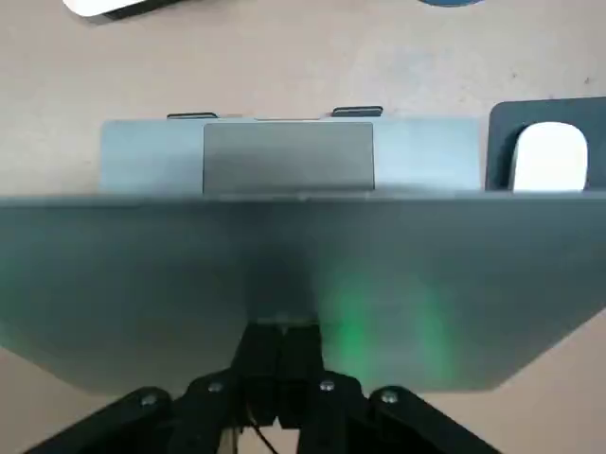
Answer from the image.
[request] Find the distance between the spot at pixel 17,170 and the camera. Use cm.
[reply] 33.3 centimeters
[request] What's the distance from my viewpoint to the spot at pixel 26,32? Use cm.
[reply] 30.4 centimeters
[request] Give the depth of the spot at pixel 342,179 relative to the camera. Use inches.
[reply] 11.3 inches
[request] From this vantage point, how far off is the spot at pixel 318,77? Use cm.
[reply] 30.7 centimeters
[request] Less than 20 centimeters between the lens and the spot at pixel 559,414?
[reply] no
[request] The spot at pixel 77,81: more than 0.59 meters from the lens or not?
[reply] no
